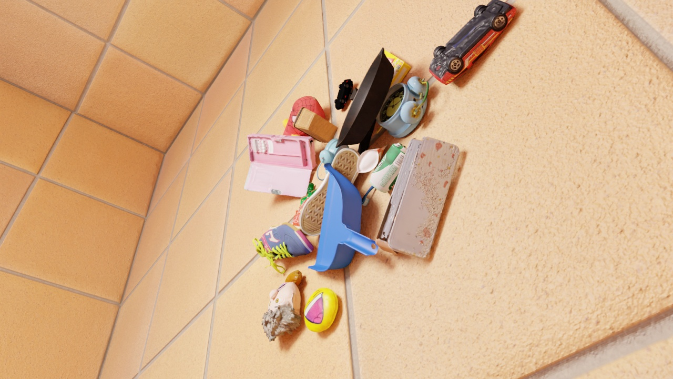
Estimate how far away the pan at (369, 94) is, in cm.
116.9
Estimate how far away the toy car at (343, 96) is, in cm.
136.2
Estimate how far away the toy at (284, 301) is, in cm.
111.9
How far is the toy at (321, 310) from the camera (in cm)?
100.4
